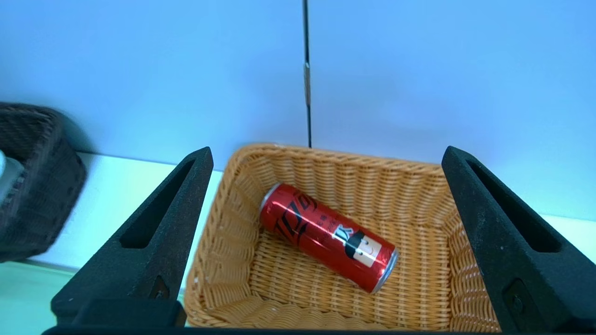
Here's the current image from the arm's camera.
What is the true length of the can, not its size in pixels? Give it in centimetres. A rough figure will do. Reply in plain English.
Somewhere around 15cm.

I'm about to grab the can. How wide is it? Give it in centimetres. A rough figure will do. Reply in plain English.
I'd say 5cm.

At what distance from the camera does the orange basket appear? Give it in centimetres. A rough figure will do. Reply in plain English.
Close to 34cm.

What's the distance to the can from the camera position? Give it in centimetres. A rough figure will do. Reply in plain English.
Approximately 31cm.

